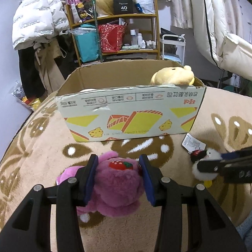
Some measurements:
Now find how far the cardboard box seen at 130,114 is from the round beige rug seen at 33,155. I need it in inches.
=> 9.5
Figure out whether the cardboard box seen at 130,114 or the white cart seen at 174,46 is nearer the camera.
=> cardboard box
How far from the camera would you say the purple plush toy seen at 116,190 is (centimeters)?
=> 9.1
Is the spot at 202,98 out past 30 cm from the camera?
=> Nope
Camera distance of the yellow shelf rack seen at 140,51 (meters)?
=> 0.830
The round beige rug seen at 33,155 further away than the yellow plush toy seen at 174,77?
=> Yep
